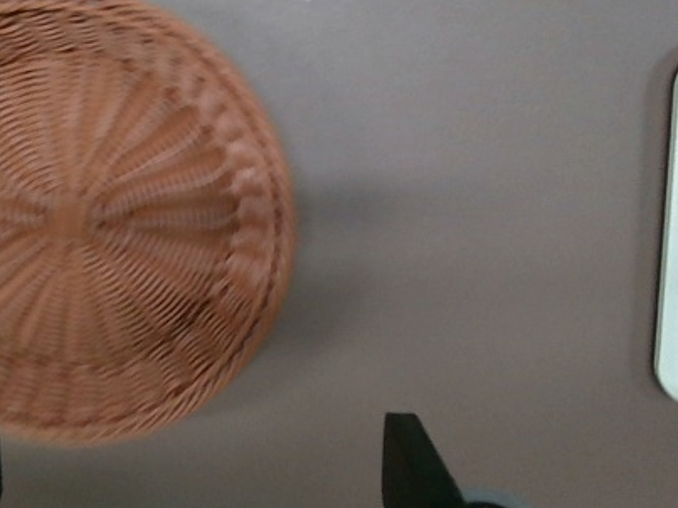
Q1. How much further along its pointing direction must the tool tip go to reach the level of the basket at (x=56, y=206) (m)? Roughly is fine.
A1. 0.29 m along the approach axis.

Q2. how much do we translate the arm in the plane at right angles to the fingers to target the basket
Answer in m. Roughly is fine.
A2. Slide 0.11 m to the left and 0.01 m up.

